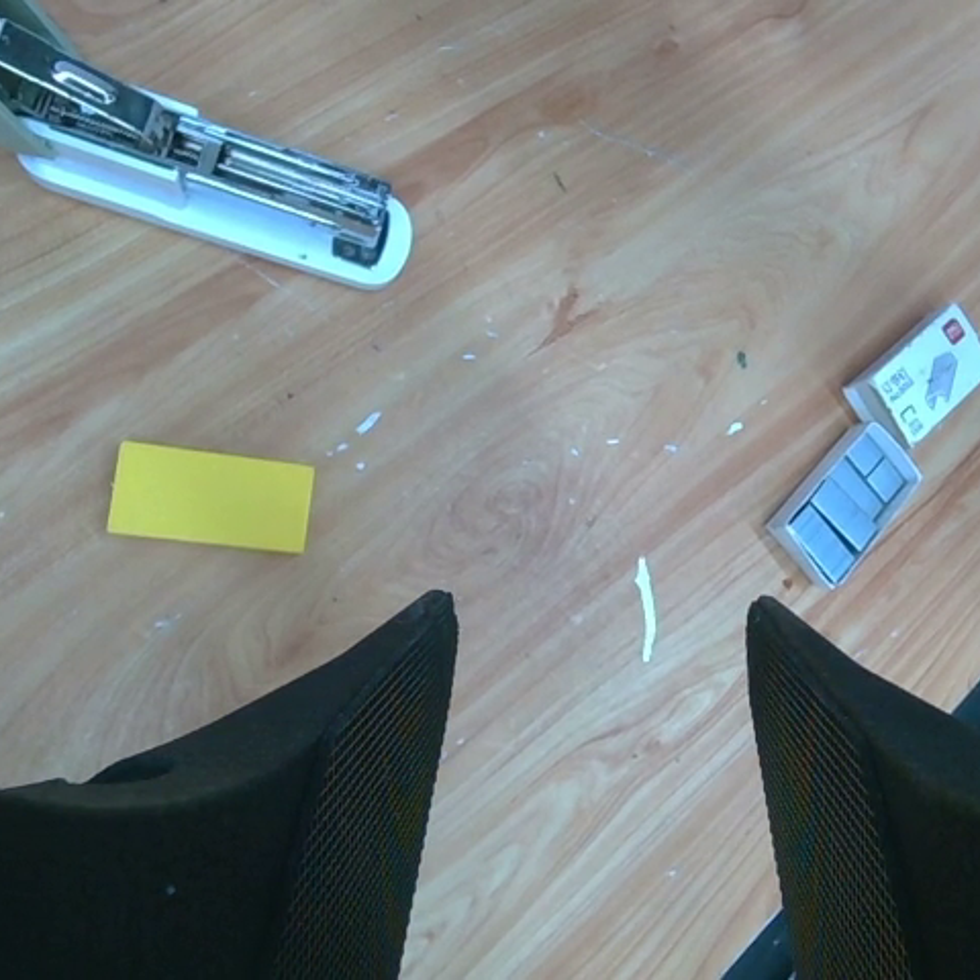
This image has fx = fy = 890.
Can you tell me the distance from the gripper's fingers to the loose staples at (844, 505) (centimeters)? -> 18.4 cm
